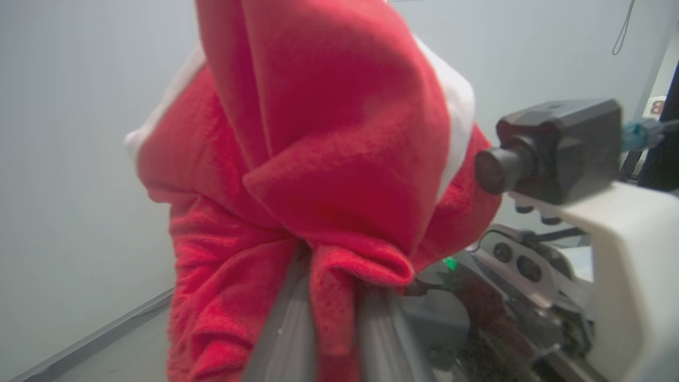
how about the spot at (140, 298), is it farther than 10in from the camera Yes
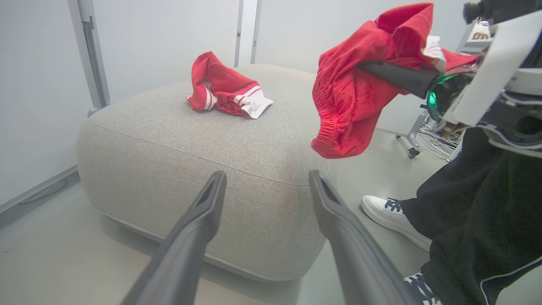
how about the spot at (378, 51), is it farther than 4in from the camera Yes
